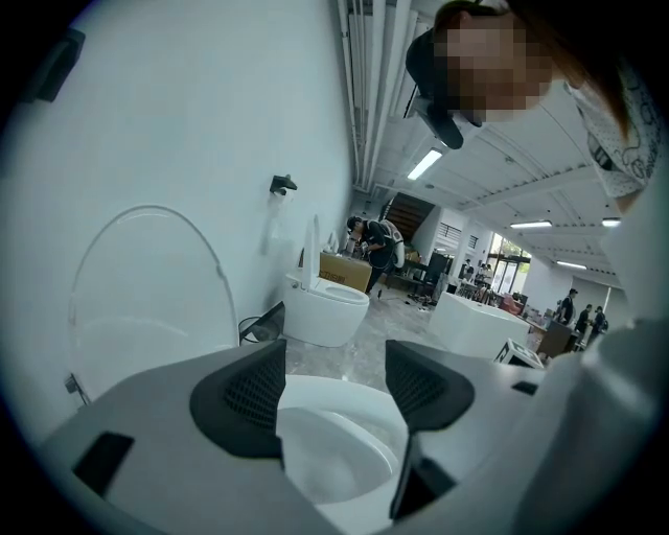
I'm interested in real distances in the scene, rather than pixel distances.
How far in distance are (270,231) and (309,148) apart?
0.78 meters

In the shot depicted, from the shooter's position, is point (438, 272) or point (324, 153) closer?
point (324, 153)

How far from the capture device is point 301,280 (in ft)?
3.55

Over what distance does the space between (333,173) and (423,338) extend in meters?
2.52

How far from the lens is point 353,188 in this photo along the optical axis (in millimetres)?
4605

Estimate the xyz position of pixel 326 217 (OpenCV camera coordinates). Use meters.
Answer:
(-0.143, -0.796, 2.478)

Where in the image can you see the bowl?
(336, 444)

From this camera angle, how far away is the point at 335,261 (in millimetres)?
1739

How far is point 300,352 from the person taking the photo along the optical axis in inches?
41.41

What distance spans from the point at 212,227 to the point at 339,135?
6.442ft

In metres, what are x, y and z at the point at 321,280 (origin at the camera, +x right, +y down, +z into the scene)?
(-0.124, 0.119, 1.384)

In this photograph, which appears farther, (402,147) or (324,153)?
(402,147)

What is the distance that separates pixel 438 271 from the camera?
13.856 ft

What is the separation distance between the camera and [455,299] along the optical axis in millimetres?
1786

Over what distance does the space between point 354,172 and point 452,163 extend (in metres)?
2.21

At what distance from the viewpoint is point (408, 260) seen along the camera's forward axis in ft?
13.36

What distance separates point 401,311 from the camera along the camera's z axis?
2.50 metres

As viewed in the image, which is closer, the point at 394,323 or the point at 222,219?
the point at 222,219
